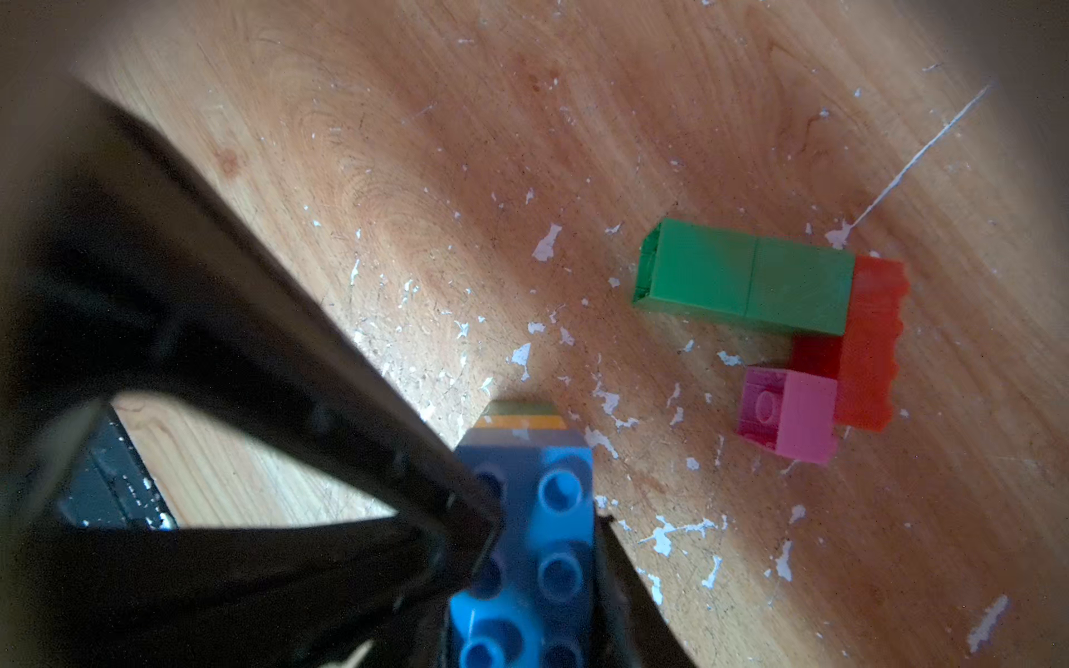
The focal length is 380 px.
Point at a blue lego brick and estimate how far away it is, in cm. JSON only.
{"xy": [521, 613], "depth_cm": 7.8}
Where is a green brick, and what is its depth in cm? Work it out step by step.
Position in the image: (803, 276)
Endpoints: (751, 280), (849, 296)
Span in pixels = √((849 − 751)² + (296 − 280)²) = 99 px
Real span ≈ 3.8 cm
Distance = focal length × real span / span in pixels = 380 × 3.8 / 99 = 14.6 cm
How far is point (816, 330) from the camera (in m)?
0.148
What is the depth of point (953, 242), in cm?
17.6
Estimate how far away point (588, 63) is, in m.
0.190
